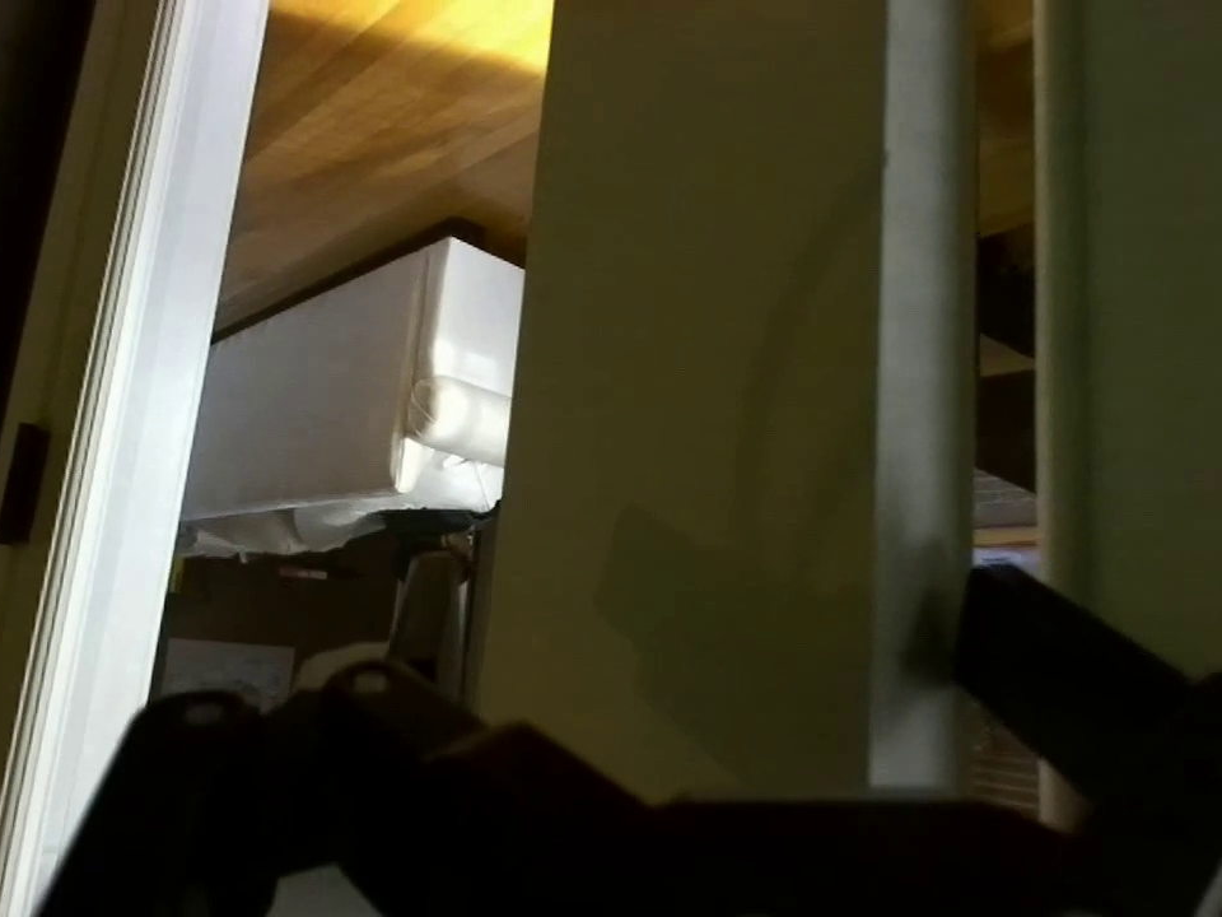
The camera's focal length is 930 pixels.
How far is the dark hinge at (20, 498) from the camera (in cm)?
81.5
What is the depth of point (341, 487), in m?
3.068
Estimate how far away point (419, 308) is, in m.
3.004
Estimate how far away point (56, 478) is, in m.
0.807
